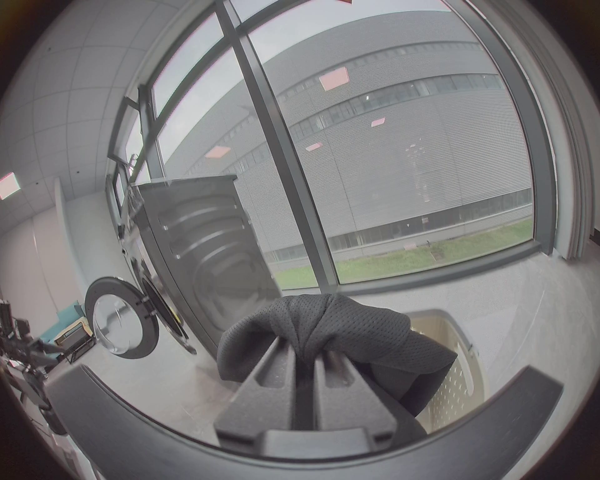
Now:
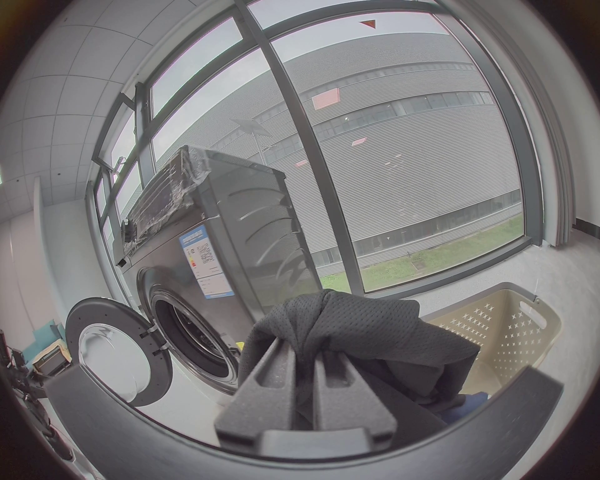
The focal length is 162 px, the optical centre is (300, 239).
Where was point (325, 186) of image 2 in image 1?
[287, 180]
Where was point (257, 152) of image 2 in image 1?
[237, 149]
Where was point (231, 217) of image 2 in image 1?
[159, 228]
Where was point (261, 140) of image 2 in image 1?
[239, 138]
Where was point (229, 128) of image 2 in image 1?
[213, 128]
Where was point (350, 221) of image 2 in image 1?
[321, 213]
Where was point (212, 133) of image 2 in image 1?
[201, 133]
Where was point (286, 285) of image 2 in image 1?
[208, 272]
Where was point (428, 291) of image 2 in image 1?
[403, 290]
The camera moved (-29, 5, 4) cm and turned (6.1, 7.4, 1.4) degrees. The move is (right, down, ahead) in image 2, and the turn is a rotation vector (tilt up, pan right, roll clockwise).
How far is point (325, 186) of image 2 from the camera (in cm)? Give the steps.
Match in image 1: (287, 180)
Lens distortion: small
With the camera's turn undone = (287, 180) rotated by (-6.1, -7.4, -1.4) degrees = (265, 199)
Disparity in x = 265 - 325 = -60 px
Pixels from centre = 265 - 300 = -35 px
Depth = (focal length * move right - pixels from centre * move ahead) / disparity = (162 * (-29) - (-35) * 4) / (-60) = (-4698 - (-140)) / (-60) = -4558 / (-60) = 76.0 cm
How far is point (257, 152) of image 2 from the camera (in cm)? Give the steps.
Match in image 1: (237, 149)
Lens distortion: too large to triangulate
Depth ~ 89.2 cm
